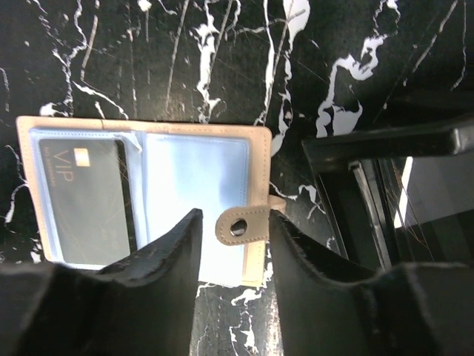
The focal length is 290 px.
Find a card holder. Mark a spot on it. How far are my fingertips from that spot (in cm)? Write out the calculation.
Where the fingertips would meet: pixel (236, 219), depth ≈ 14.9 cm
Card holder: pixel (181, 167), depth ≈ 17.6 cm
Forward = object depth - fingertip depth = 17.6 - 14.9 = 2.7 cm
Right of the fingertips ≈ -3.3 cm
Down from the fingertips ≈ -2.8 cm
Distance = sqrt(forward^2 + right^2 + down^2) = sqrt(2.7^2 + (-3.3)^2 + (-2.8)^2) = 5.1 cm
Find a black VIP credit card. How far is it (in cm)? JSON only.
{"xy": [86, 173], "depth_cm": 17.4}
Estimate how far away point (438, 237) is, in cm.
17.0
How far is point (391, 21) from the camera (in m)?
0.141
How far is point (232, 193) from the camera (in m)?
0.178
